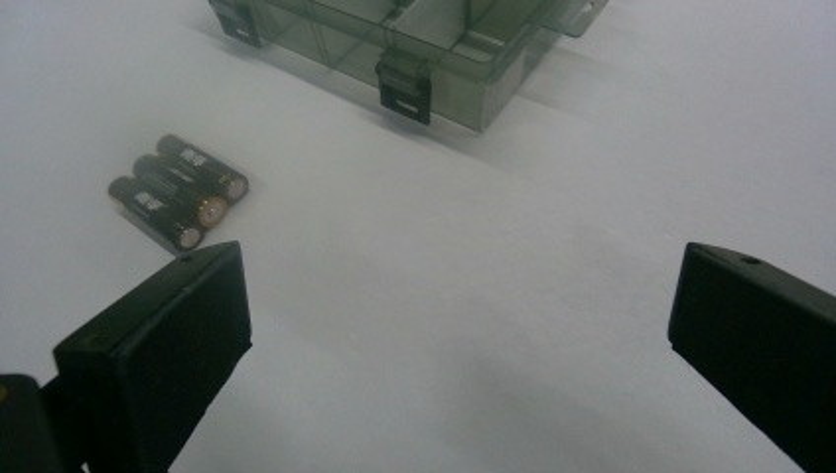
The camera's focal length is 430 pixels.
Across, is the black-and-gold battery located at x=158, y=211 bigger than 3 cm? Format: JSON
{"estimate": false}

